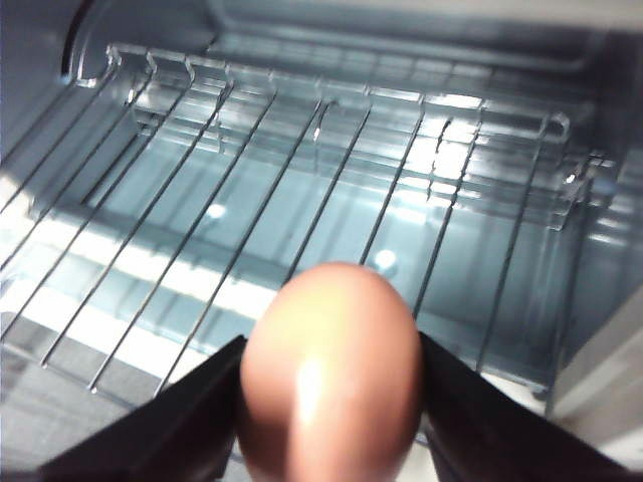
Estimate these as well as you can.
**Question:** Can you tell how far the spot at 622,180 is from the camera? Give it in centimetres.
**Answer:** ~18.5 cm

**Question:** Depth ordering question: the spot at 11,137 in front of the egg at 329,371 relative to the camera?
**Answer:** no

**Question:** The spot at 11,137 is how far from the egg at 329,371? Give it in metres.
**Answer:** ~0.226 m

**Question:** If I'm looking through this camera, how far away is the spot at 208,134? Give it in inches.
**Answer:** ~11.1 in

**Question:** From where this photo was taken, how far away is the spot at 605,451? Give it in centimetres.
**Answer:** ~13.9 cm

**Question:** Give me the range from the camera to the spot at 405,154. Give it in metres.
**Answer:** ~0.239 m

